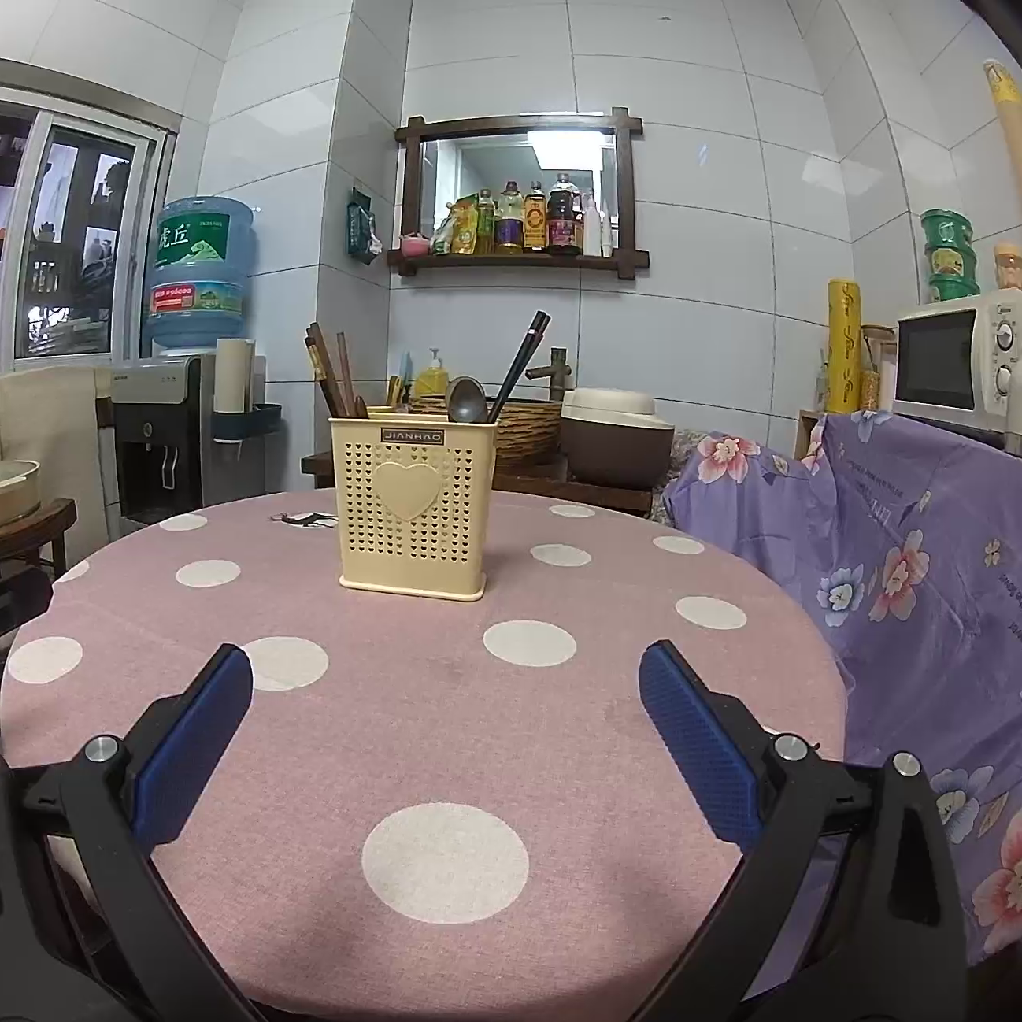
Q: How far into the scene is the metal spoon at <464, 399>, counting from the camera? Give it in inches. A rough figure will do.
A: Depth: 17 inches.
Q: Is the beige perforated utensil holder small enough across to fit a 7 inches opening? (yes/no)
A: Yes
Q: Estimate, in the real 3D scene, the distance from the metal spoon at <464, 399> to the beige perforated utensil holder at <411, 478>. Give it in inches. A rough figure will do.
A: Just about 3 inches.
